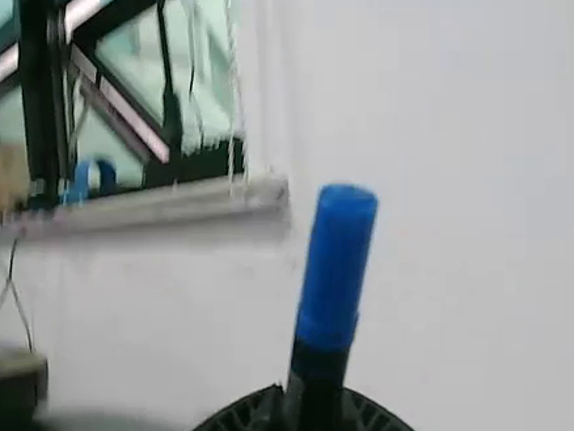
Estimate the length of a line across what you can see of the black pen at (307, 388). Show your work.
Actual span ≈ 1.1 cm
Opposite edges: (288, 385), (340, 394)
Apparent span = √((340 − 288)² + (394 − 385)²) = 53 px
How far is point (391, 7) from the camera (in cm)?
47.1
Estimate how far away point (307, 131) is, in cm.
54.2
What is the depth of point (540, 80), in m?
0.389
